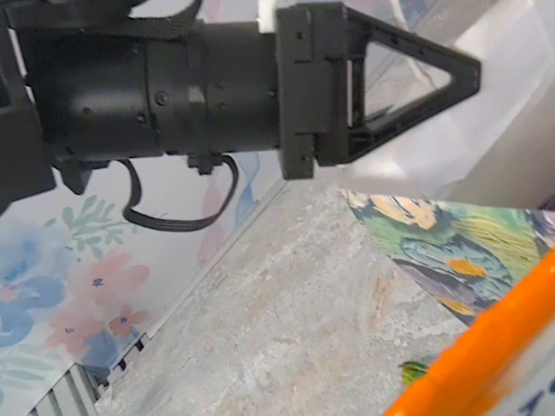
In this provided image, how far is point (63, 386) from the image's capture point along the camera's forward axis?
2.344 feet

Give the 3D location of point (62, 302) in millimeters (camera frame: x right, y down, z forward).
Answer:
(-251, 106, 679)

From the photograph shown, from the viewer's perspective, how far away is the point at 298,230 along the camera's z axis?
0.641 m

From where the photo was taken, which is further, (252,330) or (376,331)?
(252,330)

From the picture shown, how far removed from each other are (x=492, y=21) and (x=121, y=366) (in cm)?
57.5

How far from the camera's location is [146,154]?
0.886 feet

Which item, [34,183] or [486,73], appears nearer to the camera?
[34,183]

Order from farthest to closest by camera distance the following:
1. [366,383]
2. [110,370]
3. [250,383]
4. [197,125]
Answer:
[110,370] → [250,383] → [366,383] → [197,125]

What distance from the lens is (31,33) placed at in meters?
0.249

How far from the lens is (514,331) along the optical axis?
3.33 inches

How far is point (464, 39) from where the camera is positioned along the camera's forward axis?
0.289m

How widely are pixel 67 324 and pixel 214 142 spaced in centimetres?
50.8

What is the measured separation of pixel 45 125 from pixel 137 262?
469 millimetres

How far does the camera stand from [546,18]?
288mm

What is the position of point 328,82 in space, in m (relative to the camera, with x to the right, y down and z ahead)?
(0.021, -0.048, 0.239)

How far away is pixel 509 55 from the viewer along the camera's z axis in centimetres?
29.0

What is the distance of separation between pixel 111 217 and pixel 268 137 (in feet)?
1.451

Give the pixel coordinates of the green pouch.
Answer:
[411, 373]
